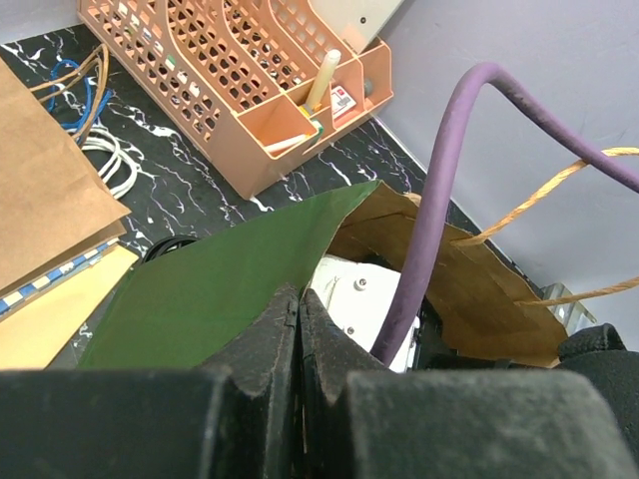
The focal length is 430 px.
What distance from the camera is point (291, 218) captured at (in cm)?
17.5

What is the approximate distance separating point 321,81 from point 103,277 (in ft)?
1.123

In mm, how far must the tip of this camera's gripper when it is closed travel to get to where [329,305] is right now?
18

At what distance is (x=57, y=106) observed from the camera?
1.504 ft

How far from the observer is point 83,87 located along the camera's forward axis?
0.485m

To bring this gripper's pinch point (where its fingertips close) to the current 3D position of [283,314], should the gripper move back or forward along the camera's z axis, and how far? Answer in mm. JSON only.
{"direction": "back", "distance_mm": 38}

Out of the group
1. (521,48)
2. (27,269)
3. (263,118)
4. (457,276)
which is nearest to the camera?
(457,276)

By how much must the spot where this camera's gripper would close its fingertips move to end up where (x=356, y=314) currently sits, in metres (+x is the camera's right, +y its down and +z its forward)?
(0.021, 0.009, 0.012)

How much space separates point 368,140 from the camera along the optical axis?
2.239 ft

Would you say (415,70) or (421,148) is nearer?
(415,70)

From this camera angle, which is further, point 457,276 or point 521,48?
point 521,48

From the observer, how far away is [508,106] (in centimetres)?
62.7

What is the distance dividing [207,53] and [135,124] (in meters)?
0.154

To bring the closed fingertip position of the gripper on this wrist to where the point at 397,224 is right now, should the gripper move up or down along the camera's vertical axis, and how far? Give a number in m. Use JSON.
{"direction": "up", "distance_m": 0.027}

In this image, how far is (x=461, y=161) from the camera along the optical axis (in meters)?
0.710

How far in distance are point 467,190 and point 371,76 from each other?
0.245m

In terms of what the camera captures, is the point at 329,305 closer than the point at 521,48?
Yes

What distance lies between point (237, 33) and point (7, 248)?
1.509ft

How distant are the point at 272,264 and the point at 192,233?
0.328m

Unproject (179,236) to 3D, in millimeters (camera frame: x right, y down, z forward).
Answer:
(-142, -4, 433)

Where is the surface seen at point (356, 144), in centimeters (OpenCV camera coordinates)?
(5.7, -14.5, 66.4)

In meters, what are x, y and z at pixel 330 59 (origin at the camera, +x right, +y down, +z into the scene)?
(0.014, -0.216, 0.518)

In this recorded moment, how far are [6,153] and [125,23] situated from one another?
0.755ft

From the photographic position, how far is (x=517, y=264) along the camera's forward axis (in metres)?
0.755

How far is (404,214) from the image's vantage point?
0.203 metres

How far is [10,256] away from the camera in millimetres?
330

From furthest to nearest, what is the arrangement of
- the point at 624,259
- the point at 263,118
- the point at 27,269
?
the point at 624,259 > the point at 263,118 > the point at 27,269
